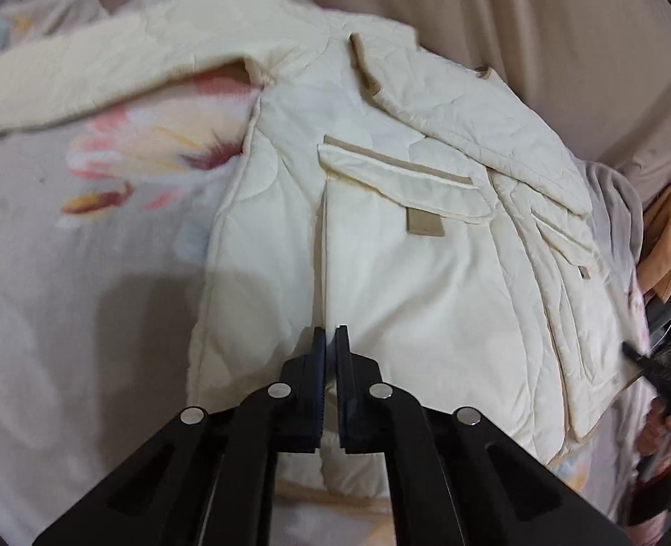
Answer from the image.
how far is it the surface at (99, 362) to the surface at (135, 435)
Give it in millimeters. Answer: 38
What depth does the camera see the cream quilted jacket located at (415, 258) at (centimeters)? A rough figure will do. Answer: 16
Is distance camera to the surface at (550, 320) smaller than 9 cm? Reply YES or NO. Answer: NO.
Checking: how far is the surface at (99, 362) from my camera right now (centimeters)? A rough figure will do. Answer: 9
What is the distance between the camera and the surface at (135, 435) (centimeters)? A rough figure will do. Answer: 9
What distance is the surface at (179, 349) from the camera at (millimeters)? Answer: 114
